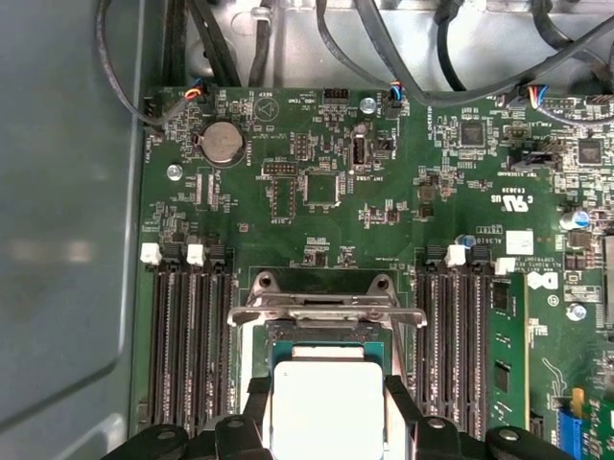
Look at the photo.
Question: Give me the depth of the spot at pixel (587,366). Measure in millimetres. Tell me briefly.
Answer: The spot at pixel (587,366) sits about 178 mm away.

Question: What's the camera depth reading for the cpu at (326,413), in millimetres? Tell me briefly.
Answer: Its depth is about 148 mm.

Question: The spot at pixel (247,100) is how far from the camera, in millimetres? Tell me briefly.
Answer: The depth is 190 mm.

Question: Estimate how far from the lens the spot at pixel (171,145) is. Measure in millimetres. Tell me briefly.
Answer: I'd estimate 188 mm.

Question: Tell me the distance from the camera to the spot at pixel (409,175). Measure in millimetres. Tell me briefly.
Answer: Approximately 186 mm.

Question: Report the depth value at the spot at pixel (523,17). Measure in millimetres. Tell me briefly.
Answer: Maybe 203 mm.

